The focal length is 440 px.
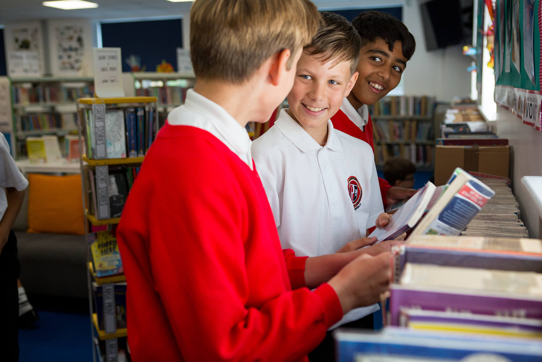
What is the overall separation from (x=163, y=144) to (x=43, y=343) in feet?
9.21

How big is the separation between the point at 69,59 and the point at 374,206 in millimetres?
11842

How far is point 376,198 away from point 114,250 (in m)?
1.62

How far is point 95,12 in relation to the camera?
10266 mm

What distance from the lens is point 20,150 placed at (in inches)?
258

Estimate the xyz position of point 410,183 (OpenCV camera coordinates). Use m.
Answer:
(1.31, 0.02, 4.16)

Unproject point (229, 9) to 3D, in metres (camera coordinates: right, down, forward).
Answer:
(-0.07, -0.29, 0.75)

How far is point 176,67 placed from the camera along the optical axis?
1164cm

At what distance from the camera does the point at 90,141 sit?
7.80ft

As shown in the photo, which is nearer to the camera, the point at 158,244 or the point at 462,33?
the point at 158,244

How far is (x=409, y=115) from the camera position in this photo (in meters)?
8.78

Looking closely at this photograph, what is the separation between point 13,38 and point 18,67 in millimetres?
5671

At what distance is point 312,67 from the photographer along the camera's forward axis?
1206mm

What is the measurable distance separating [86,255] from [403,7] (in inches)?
338

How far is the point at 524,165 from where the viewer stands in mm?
1558

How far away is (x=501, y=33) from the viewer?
2057 millimetres

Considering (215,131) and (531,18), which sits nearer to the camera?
(215,131)

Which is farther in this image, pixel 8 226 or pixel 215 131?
pixel 8 226

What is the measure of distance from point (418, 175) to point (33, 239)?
21.7ft

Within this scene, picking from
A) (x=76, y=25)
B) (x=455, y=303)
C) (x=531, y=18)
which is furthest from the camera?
(x=76, y=25)

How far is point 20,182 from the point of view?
85.0 inches

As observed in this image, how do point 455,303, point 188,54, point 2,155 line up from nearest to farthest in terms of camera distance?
point 455,303
point 2,155
point 188,54

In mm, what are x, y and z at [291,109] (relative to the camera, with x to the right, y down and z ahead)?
(60, -204, 1274)
